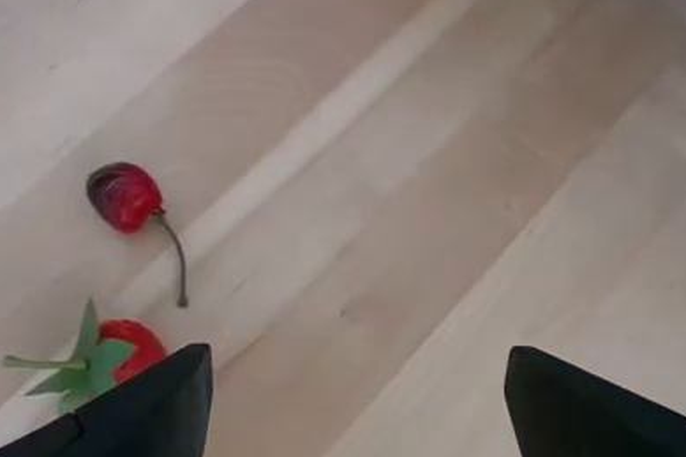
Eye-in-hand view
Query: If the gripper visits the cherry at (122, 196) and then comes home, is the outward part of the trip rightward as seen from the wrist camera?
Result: No
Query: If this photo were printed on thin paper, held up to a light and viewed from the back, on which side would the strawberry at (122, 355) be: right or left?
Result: Right
